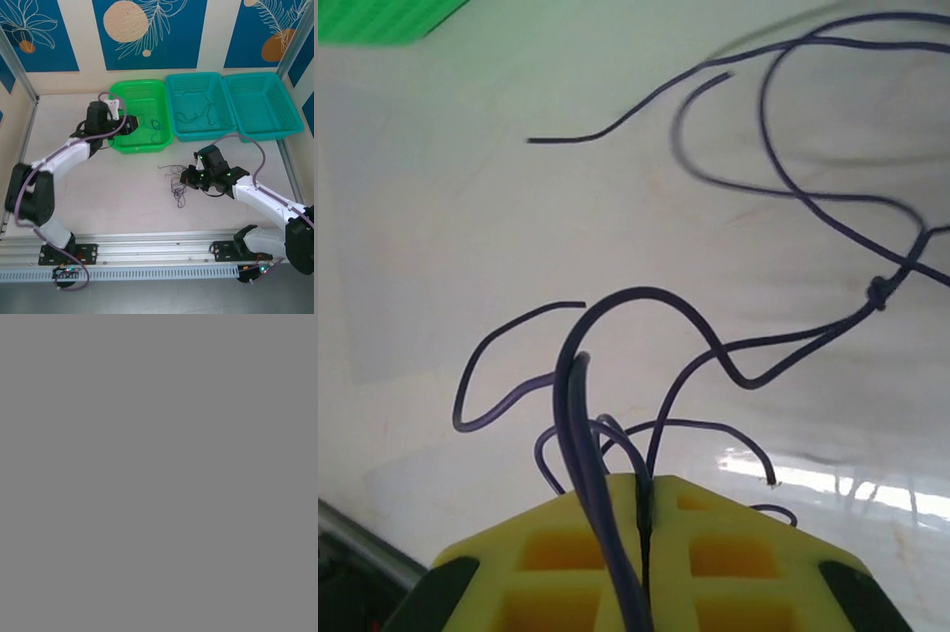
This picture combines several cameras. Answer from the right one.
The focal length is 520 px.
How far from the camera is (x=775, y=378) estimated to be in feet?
0.567

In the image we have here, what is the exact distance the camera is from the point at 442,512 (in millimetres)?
341

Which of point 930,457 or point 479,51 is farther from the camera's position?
point 479,51

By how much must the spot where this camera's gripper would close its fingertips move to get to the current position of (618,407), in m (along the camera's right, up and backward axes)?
(-0.009, -0.006, -0.128)

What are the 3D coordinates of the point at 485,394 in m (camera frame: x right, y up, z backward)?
(-0.082, -0.043, -0.288)

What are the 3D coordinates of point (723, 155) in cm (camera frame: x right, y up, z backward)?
(3.1, 5.4, -17.4)

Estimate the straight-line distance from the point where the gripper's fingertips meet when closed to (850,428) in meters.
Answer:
0.091

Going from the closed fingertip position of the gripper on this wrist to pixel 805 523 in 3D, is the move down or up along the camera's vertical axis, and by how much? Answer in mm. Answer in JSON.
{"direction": "down", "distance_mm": 36}

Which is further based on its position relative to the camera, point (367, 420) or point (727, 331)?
point (367, 420)

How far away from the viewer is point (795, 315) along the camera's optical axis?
165 mm

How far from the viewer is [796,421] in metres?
0.170

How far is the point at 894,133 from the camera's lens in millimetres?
139

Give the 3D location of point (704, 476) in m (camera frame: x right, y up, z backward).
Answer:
(0.027, -0.061, -0.198)

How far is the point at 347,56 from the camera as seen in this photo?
0.340 m

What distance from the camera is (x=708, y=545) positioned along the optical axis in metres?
0.072

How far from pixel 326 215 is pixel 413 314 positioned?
0.467ft

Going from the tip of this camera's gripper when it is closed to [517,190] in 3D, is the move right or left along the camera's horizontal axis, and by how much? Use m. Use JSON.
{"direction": "left", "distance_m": 0.058}

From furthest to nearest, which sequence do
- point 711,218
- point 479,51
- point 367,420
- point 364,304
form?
point 367,420 > point 364,304 > point 479,51 > point 711,218

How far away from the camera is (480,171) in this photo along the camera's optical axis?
26.4 cm

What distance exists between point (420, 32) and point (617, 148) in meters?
0.142

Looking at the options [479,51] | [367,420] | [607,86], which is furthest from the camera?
[367,420]

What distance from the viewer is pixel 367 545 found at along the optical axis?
42.3cm

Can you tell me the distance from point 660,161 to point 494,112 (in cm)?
10.5

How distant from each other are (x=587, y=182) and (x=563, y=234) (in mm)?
27

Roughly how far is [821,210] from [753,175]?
26mm

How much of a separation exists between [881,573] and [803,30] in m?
0.167
